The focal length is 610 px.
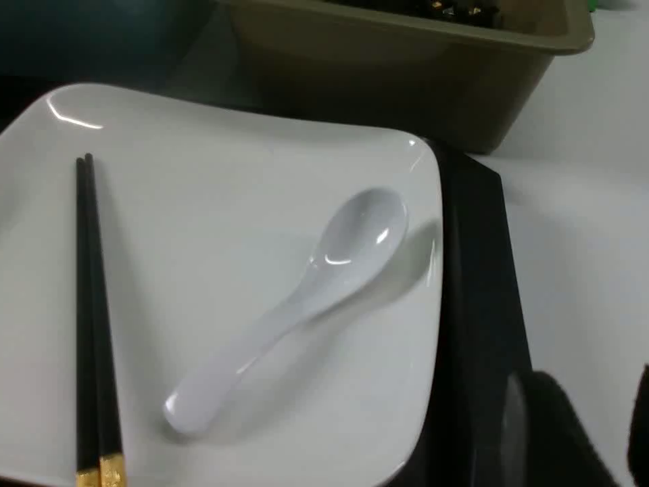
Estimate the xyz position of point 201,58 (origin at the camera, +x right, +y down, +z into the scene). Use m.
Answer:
(-0.091, -0.138, 0.470)

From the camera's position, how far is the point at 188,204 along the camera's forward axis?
1.093 feet

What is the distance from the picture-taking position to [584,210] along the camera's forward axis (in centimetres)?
35.7

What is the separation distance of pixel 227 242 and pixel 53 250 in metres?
0.08

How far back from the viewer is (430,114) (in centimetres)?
38.0

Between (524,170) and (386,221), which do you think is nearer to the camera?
(386,221)

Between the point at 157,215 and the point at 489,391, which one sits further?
the point at 157,215

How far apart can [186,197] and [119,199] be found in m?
0.03

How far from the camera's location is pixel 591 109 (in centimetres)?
45.3

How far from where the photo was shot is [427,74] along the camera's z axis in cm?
35.6

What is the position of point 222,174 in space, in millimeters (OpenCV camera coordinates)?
(-57, -39, 352)

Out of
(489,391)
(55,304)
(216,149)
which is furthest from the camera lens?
(216,149)

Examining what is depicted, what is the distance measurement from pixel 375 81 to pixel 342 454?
22.7 cm

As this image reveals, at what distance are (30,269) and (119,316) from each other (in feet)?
0.17

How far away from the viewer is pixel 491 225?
0.29 meters

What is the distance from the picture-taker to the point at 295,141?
369mm

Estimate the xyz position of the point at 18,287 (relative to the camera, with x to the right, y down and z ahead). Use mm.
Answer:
(-137, 20, 289)

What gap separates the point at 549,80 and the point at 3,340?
420 millimetres

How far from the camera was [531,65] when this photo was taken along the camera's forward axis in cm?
33.8

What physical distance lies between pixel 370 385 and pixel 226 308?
0.251 ft

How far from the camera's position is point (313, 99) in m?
0.39

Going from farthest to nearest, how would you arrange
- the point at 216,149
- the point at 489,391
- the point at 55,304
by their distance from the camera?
the point at 216,149
the point at 55,304
the point at 489,391
